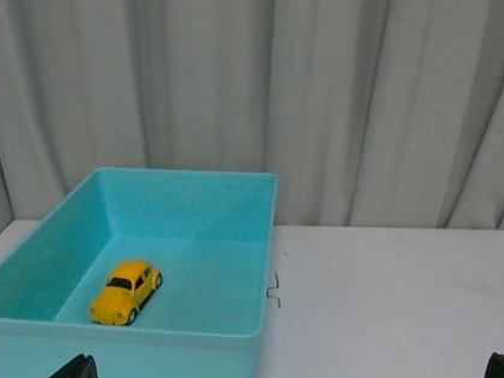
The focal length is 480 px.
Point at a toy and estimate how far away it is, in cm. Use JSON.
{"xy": [134, 279], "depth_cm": 49.1}
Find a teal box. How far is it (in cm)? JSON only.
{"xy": [225, 234], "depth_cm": 63.2}
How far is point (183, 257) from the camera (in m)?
0.61
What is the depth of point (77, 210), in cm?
55.6
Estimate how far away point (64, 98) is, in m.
0.56
